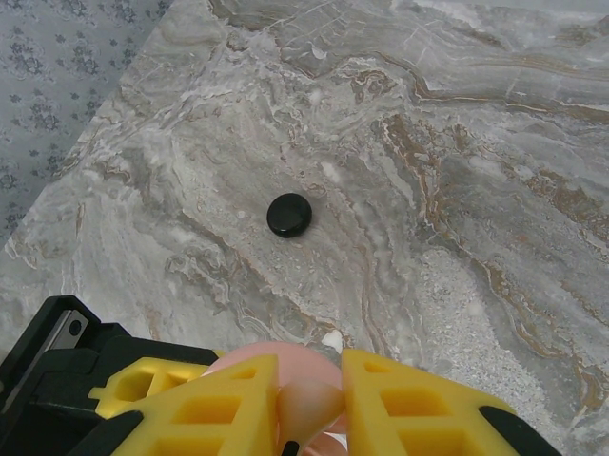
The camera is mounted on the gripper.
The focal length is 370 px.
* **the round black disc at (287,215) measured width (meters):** 0.048
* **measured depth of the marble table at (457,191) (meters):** 0.353
